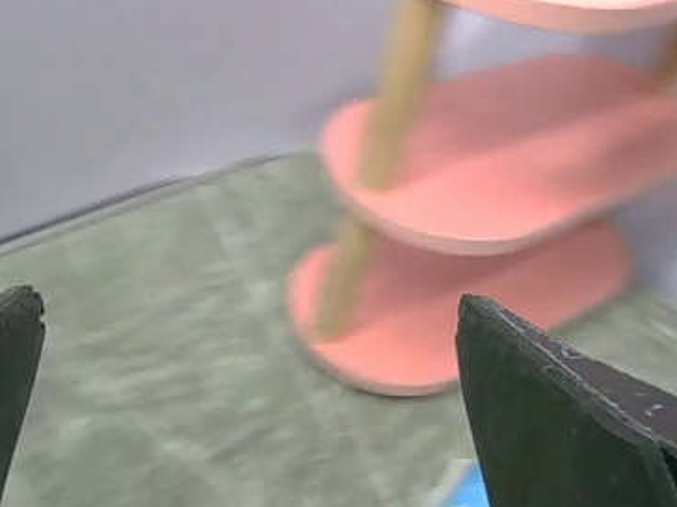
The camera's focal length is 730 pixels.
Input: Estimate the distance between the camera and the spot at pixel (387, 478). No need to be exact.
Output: The camera is 573 mm from the spot at pixel (387, 478).
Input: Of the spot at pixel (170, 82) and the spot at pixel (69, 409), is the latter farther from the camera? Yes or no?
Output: No.
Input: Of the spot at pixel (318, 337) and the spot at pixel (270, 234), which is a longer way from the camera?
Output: It's the spot at pixel (270, 234).
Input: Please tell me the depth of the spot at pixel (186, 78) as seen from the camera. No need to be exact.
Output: 693 mm.
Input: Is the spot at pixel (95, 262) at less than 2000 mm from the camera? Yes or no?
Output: Yes.
